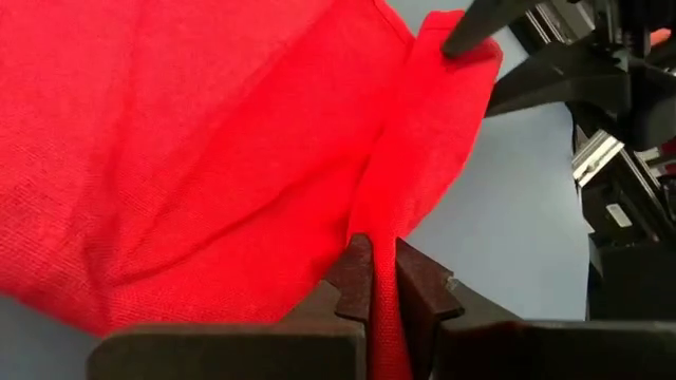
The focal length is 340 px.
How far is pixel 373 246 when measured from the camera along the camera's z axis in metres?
0.093

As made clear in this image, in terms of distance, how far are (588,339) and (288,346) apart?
0.031 meters

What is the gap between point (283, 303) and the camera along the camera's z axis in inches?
4.32

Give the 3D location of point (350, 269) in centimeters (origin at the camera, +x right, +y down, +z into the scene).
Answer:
(0.2, 1.7, 7.7)

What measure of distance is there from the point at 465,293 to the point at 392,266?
0.86 inches

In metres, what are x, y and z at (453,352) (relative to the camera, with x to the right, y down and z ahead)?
(0.016, 0.023, 0.049)

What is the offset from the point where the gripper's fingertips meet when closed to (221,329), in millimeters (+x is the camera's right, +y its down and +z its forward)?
(-23, -5, -74)

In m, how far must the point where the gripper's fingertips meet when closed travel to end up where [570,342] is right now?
0.076

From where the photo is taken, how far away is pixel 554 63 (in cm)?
17.0

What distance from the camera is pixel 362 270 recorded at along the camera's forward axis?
7.7 cm

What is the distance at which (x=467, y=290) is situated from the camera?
0.221ft

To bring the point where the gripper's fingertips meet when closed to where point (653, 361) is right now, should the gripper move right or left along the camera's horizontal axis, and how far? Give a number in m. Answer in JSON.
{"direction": "right", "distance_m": 0.022}

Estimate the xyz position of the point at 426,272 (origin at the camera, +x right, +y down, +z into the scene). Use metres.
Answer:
(0.019, 0.017, 0.076)

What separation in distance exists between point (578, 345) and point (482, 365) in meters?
0.011

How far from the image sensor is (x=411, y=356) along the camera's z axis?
7.2 centimetres

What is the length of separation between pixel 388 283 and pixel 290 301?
41 mm

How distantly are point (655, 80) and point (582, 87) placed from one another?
4.1 centimetres

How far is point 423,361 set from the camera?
6.3 centimetres

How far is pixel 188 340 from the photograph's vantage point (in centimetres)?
3.5

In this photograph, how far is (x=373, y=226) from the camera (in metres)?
0.110
